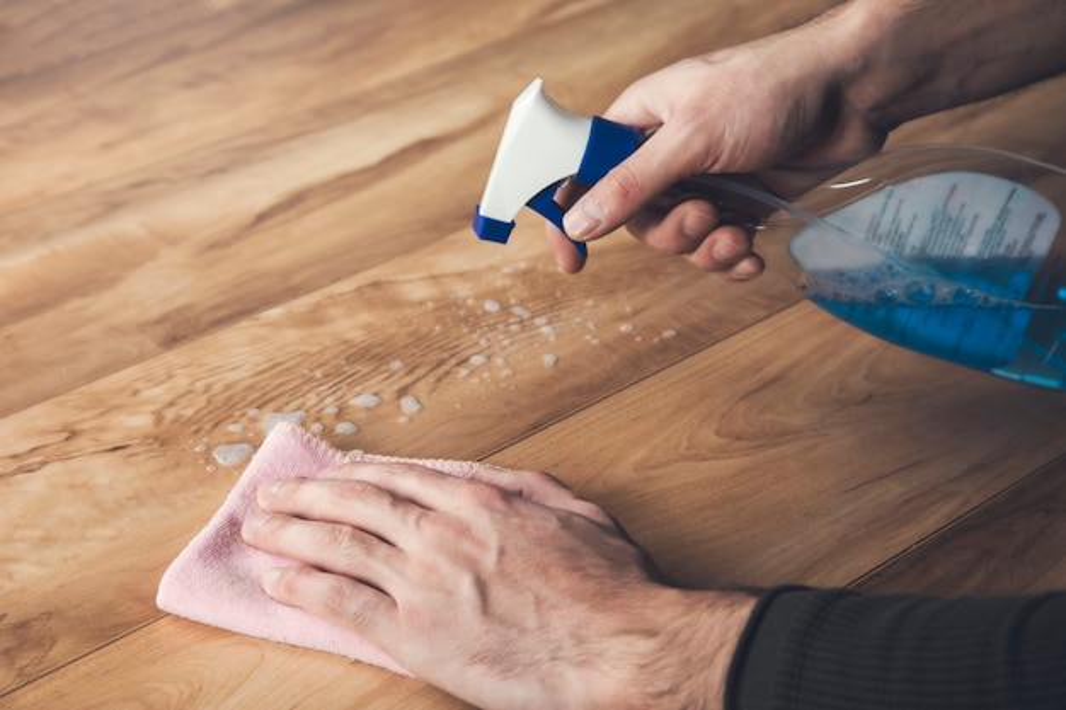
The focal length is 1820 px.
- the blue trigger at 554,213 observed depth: 86.0 cm
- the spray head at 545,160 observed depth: 83.0 cm
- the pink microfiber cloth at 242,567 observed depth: 83.6 cm
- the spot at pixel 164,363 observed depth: 97.3 cm
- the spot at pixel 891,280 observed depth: 92.6 cm
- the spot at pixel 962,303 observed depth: 91.6 cm
